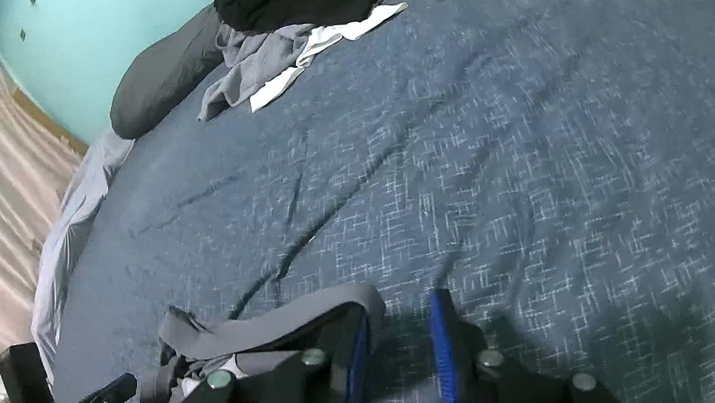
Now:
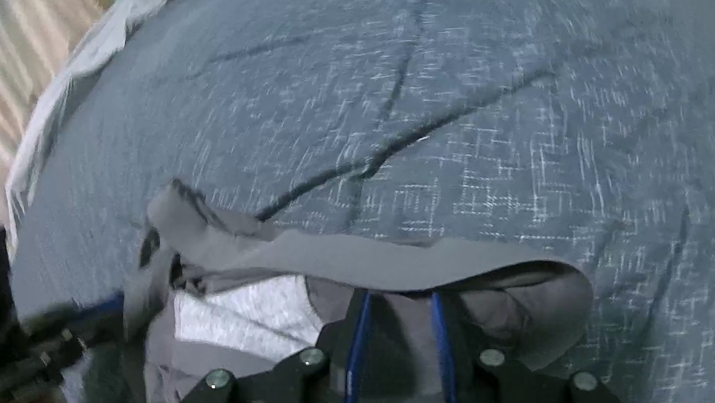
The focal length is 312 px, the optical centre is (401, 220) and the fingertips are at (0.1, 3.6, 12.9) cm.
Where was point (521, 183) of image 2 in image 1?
[374, 251]
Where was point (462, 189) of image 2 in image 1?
[336, 269]
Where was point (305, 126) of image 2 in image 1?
[244, 250]
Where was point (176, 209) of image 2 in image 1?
[176, 326]
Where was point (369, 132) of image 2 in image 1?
[277, 245]
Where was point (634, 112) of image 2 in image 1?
[472, 145]
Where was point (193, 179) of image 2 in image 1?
[185, 304]
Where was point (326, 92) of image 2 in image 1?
[253, 220]
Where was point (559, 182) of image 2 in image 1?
[401, 239]
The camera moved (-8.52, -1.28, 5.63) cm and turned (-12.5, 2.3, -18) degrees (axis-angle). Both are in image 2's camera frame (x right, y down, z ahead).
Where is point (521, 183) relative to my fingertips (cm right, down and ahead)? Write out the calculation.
In image 1: (374, 251)
Lens distortion: small
Without the rotation = (374, 251) rotated by (12.5, -2.3, 18) degrees = (364, 172)
Shift in x = 364 - 521 = -157 px
Pixels from centre = 364 - 401 = -37 px
Depth = (focal length × move right - pixels from centre × move ahead) / shift = (312 × (-8.52) - (-37) × 5.63) / (-157) = (-2658.24 - (-208.31)) / (-157) = -2449.93 / (-157) = 15.6 cm
Right of the camera ≈ 6.4 cm
Down from the camera ≈ -1.9 cm
Offset = (right, down, depth) - fingertips = (6.4, -1.9, 15.6) - (0.1, 3.6, 12.9) = (6.3, -5.5, 2.7) cm
Would closing now pinch that exact spot? no
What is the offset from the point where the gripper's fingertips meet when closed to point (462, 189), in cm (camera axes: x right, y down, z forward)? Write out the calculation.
In image 1: (336, 269)
Lens distortion: small
Without the rotation = (336, 269) rotated by (12.5, -2.3, 18) degrees = (322, 177)
Shift in x = 322 - 462 = -140 px
Pixels from centre = 322 - 401 = -79 px
Depth = (focal length × move right - pixels from centre × move ahead) / shift = (312 × (-8.52) - (-79) × 5.63) / (-140) = (-2658.24 - (-444.77)) / (-140) = -2213.47 / (-140) = 15.8 cm
Right of the camera = (x - centre x) × depth / focal length = (462 - 401) × 15.8 / 312 = 3.1 cm
Down from the camera = (y - centre y) × depth / focal length = (189 - 220) × 15.8 / 312 = -1.6 cm
Offset = (right, down, depth) - fingertips = (3.1, -1.6, 15.8) - (0.1, 3.6, 12.9) = (3.0, -5.2, 2.9) cm
Would closing now pinch that exact spot? no
